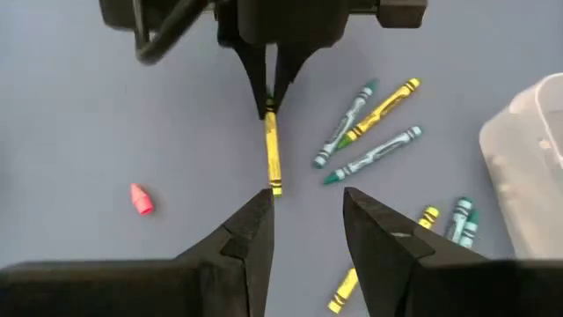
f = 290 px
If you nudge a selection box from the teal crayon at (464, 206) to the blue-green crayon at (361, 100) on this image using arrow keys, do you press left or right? left
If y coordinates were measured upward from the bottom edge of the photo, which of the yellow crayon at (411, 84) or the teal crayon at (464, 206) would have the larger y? the yellow crayon
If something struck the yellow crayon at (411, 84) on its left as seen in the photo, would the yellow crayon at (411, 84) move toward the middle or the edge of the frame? the edge
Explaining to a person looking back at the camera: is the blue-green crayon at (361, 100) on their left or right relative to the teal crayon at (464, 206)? right
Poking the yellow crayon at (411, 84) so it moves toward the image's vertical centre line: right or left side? right
